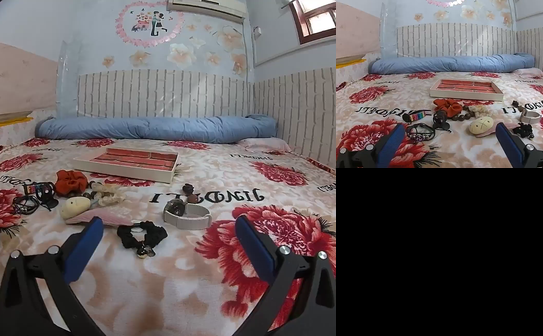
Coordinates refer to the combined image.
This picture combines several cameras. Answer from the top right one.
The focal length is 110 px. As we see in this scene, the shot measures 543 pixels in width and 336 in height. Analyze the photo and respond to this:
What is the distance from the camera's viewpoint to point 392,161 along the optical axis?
159 mm

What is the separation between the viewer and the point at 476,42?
1.44m

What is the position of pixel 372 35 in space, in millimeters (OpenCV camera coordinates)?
(-887, -648, 1146)

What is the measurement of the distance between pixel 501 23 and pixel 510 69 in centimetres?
84.3

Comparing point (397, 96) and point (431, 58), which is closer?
point (397, 96)

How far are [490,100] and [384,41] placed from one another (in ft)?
5.32

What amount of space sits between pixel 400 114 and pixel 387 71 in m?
0.92

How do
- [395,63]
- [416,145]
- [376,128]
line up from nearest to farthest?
[416,145] → [376,128] → [395,63]

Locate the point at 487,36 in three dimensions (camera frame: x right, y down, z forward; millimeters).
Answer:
(676, -719, 1404)

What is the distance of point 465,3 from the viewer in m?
1.28

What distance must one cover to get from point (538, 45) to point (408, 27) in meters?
1.78

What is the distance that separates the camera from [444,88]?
0.60m

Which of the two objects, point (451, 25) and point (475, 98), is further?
point (451, 25)

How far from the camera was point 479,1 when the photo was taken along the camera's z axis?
1252 millimetres

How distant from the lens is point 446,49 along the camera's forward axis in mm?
1486

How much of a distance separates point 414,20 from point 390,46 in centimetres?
50.4

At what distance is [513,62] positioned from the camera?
1.02m

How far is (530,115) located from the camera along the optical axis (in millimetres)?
274

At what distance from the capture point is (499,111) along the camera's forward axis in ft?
1.14

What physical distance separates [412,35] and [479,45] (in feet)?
3.16

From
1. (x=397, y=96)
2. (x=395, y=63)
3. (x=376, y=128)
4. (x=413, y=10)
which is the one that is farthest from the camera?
(x=413, y=10)

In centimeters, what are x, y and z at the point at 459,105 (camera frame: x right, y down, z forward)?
(6.0, 6.6, 33.0)

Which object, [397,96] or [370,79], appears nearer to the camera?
[397,96]
